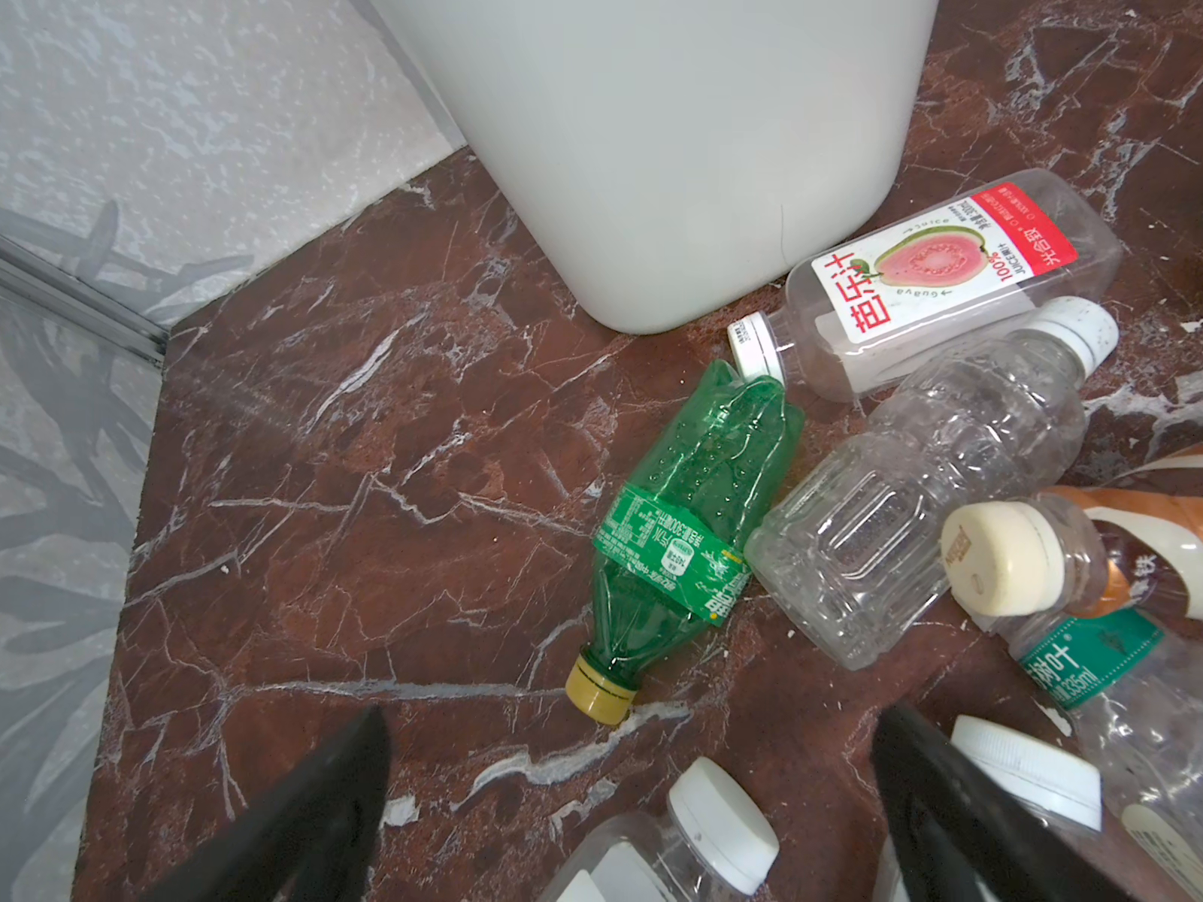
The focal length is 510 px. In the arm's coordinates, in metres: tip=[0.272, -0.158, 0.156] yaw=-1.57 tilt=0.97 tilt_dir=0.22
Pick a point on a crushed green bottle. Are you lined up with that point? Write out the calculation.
Crushed green bottle: at (698, 496)
Going straight down, the gripper lands at: (728, 732)
Gap right in the picture ≈ 0.000 m
Gap up in the picture ≈ 0.088 m
Picture right, in the arm's axes = (cos(yaw), sin(yaw)) = (cos(-1.57), sin(-1.57)) = (0.001, -1.000)
Picture up, in the arm's axes = (-sin(yaw), cos(yaw)) = (1.000, 0.001)
Move = gap right × picture right + gap up × picture up = 0.000 × (0.001, -1.000) + 0.088 × (1.000, 0.001) = (0.088, 0.000) m
Target = tip + move = (0.272, -0.158) + (0.088, 0.000) = (0.360, -0.158) m
Distance to move = √(0.088² + 0.000²) = 0.088 m
Lined up (within 0.02 m)? 0.088 ≥ 0.02, so no
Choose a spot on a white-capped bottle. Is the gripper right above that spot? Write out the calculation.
White-capped bottle: at (698, 853)
Going straight down, the gripper lands at: (728, 732)
Gap right in the picture ≈ -0.008 m
Gap up in the picture ≈ -0.034 m
Picture right, in the arm's axes = (cos(yaw), sin(yaw)) = (cos(-1.57), sin(-1.57)) = (0.001, -1.000)
Picture up, in the arm's axes = (-sin(yaw), cos(yaw)) = (1.000, 0.001)
Move = gap right × picture right + gap up × picture up = -0.008 × (0.001, -1.000) + (-0.034) × (1.000, 0.001) = (-0.034, 0.008) m
Target = tip + move = (0.272, -0.158) + (-0.034, 0.008) = (0.238, -0.150) m
Distance to move = √((-0.034)² + 0.008²) = 0.035 m
Lined up (within 0.02 m)? 0.035 ≥ 0.02, so no
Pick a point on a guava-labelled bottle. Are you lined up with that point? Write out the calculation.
Guava-labelled bottle: at (933, 283)
Going straight down, the gripper lands at: (728, 732)
Gap right in the picture ≈ 0.110 m
Gap up in the picture ≈ 0.161 m
Picture right, in the arm's axes = (cos(yaw), sin(yaw)) = (cos(-1.57), sin(-1.57)) = (0.001, -1.000)
Picture up, in the arm's axes = (-sin(yaw), cos(yaw)) = (1.000, 0.001)
Move = gap right × picture right + gap up × picture up = 0.110 × (0.001, -1.000) + 0.161 × (1.000, 0.001) = (0.161, -0.110) m
Target = tip + move = (0.272, -0.158) + (0.161, -0.110) = (0.433, -0.268) m
Distance to move = √(0.161² + (-0.110)²) = 0.195 m
Lined up (within 0.02 m)? 0.195 ≥ 0.02, so no
